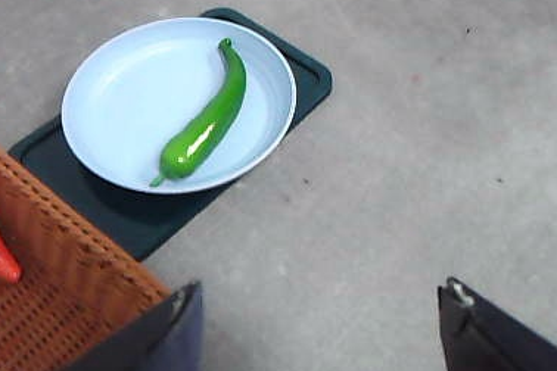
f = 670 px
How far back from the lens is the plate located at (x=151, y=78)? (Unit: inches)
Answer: about 24.6 in
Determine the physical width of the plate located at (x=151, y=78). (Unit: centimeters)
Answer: about 19.9 cm
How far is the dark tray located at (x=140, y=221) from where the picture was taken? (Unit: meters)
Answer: about 0.535 m
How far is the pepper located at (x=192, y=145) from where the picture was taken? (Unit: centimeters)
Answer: about 55.9 cm
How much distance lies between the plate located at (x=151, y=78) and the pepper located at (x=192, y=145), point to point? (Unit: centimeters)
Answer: about 10.6 cm
